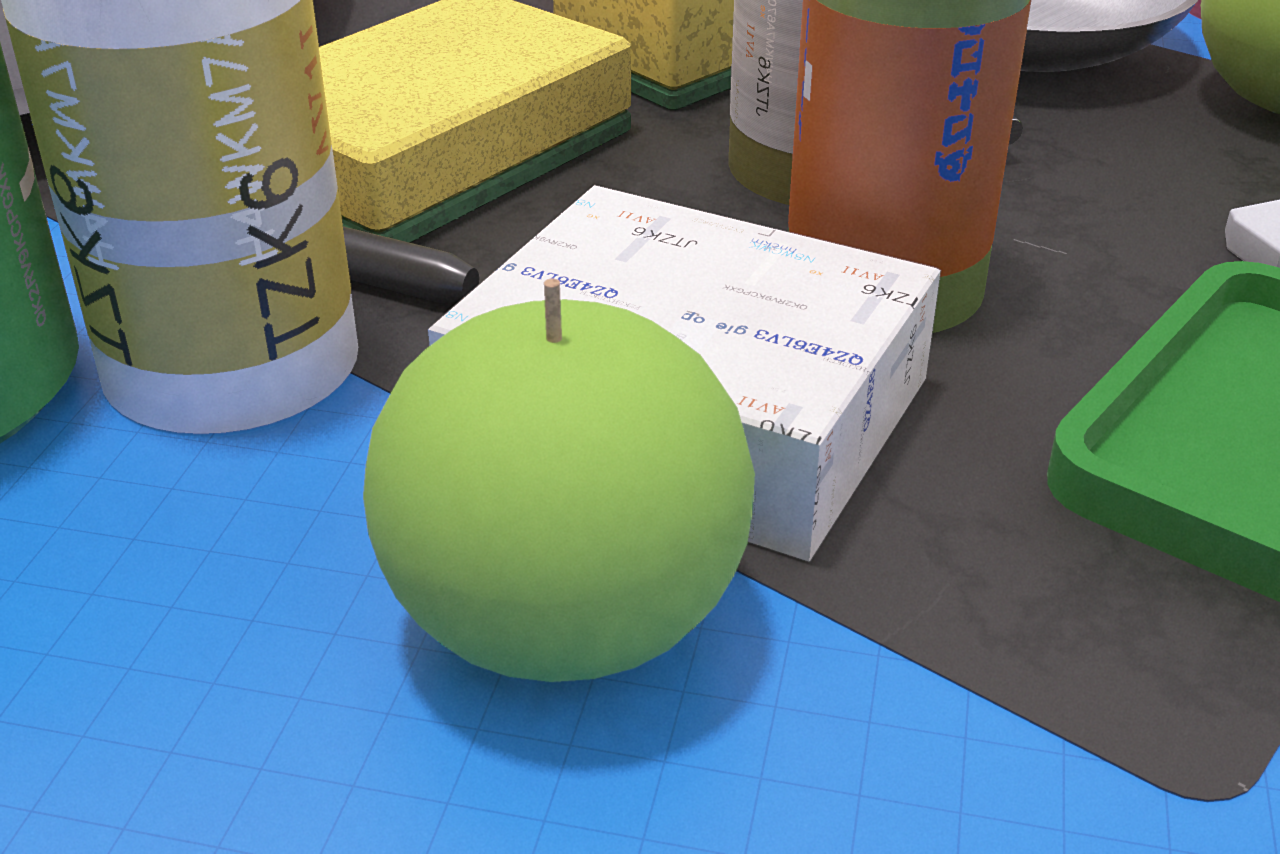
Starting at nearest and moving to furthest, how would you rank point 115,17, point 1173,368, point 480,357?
point 480,357
point 115,17
point 1173,368

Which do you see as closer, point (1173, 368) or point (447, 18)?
point (1173, 368)

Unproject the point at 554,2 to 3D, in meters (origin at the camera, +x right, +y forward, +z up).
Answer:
(-0.026, 0.462, 0.130)

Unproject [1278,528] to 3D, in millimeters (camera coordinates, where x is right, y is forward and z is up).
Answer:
(121, 286, -19)

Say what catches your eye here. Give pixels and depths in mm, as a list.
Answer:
- sponge [465, 109]: 379 mm

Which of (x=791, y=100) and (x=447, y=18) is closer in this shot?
(x=791, y=100)

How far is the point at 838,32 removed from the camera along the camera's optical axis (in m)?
0.311

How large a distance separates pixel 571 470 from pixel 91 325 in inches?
5.49

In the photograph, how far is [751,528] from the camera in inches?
11.19

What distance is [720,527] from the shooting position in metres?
0.235

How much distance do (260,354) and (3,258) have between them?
0.170 feet

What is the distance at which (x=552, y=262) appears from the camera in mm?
315

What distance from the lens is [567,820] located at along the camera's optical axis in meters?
0.235

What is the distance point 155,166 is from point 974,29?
162mm

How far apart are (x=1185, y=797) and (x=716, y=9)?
0.273 meters

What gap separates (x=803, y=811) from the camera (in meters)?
0.237

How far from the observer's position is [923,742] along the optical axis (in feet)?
0.814

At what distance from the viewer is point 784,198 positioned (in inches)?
15.59
